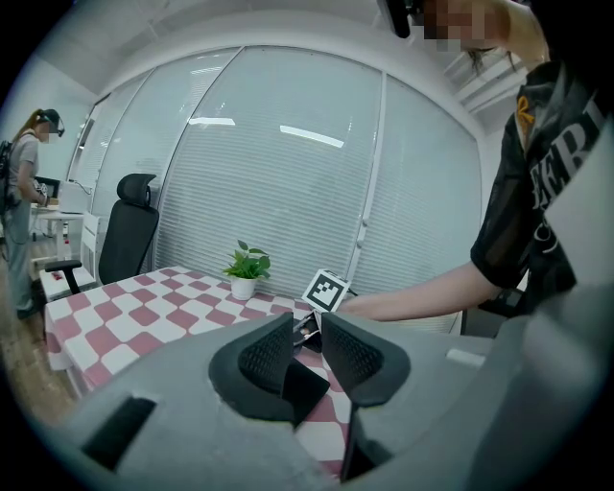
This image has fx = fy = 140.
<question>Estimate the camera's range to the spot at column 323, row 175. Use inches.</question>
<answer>26.0 in.</answer>
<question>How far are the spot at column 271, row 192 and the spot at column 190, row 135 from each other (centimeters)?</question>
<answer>65.3 cm.</answer>
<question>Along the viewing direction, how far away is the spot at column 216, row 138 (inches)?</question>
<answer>23.9 in.</answer>
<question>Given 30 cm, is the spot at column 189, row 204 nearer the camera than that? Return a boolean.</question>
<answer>False</answer>
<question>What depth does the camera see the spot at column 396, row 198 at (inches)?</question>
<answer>27.0 in.</answer>
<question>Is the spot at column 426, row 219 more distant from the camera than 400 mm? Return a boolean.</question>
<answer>True</answer>
